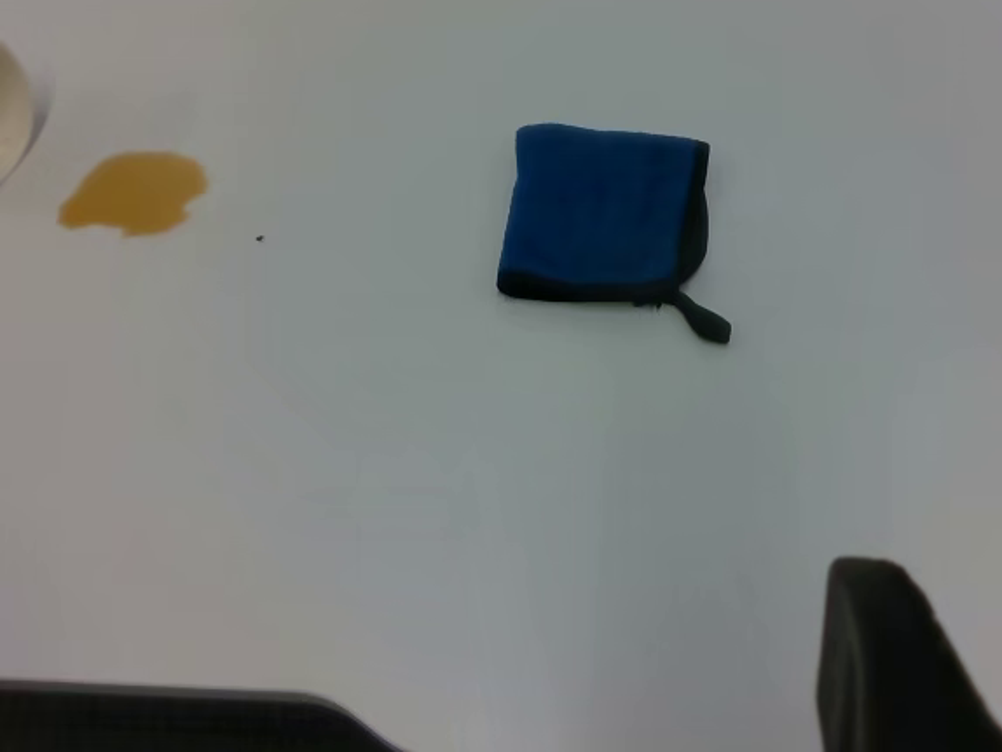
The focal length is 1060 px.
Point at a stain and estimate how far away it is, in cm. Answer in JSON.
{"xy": [137, 194], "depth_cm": 60.2}
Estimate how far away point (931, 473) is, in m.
0.510
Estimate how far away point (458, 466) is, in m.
0.513
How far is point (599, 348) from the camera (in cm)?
54.8
